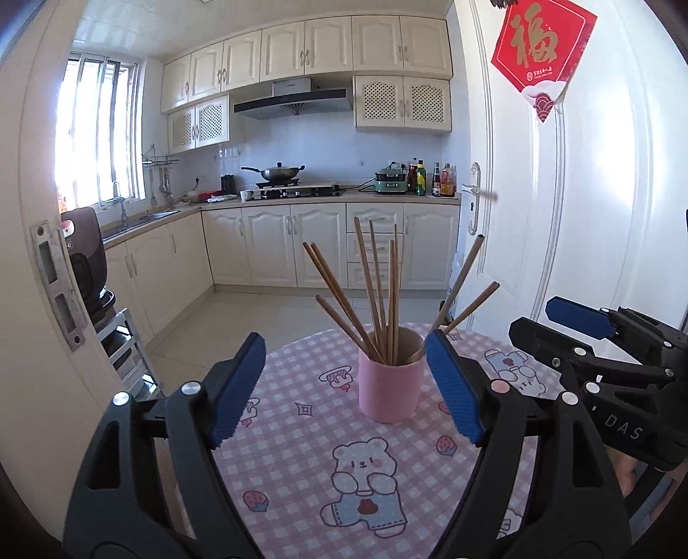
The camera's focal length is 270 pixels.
Relative to the camera, the surface at (207, 305) sits at a depth of 1.95 meters.
Relative to the camera, the surface at (426, 287) sits at a depth of 1.98 meters.
Relative to the camera, the surface at (368, 110) sits at a depth of 1.78 meters.
Relative to the camera, the surface at (326, 215) sits at a depth of 1.86 meters.
Relative to the camera, the surface at (281, 122) sits at a depth of 2.12 meters.
Relative to the camera, the surface at (188, 108) sits at a depth of 1.85 meters.
From the look of it, the surface at (228, 344) is 1.50 meters from the camera.
